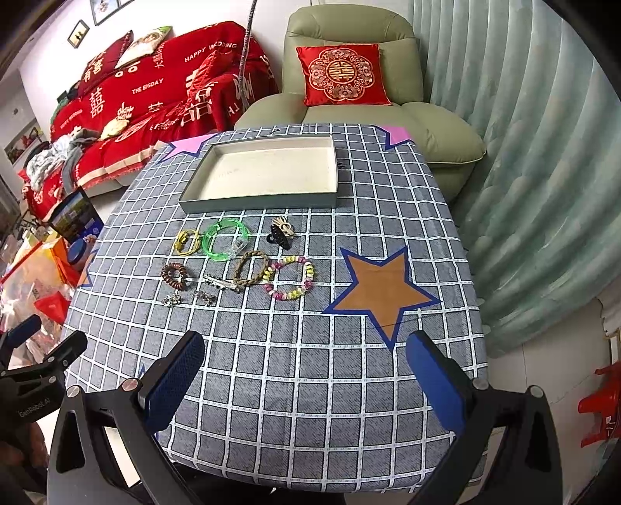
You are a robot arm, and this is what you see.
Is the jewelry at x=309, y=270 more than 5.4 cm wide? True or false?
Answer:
True
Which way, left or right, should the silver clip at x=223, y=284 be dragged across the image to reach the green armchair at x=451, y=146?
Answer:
right
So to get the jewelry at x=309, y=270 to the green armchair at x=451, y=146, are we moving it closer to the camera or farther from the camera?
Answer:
farther
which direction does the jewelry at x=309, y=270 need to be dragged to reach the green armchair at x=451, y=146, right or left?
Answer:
right
